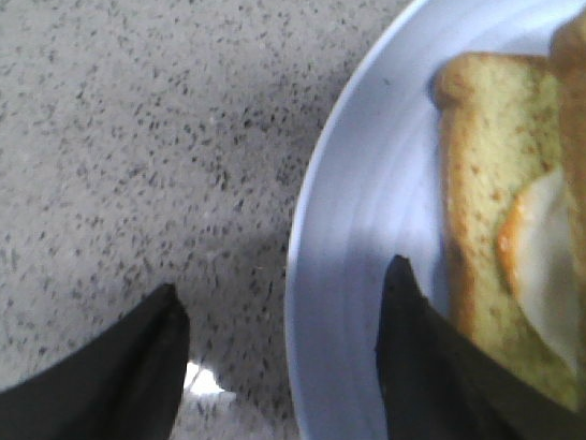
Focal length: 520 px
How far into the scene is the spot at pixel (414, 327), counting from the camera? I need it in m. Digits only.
0.103

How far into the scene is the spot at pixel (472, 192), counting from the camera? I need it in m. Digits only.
0.144

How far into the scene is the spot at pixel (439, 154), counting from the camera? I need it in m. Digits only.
0.155

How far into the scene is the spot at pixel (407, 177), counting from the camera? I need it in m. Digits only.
0.156

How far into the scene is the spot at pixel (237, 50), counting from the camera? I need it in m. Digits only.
0.176

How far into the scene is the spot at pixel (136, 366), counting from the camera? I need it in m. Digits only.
0.087

